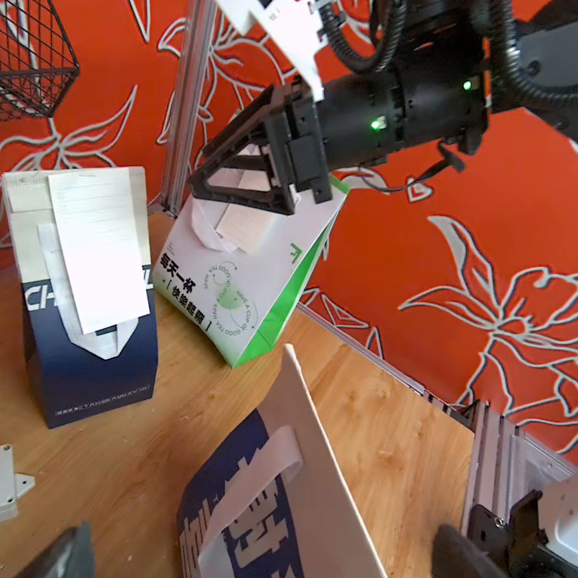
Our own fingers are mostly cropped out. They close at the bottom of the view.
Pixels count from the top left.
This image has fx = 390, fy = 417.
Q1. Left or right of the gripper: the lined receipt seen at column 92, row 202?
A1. That's left.

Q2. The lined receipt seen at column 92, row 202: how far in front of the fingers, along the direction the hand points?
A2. Close to 303 mm.

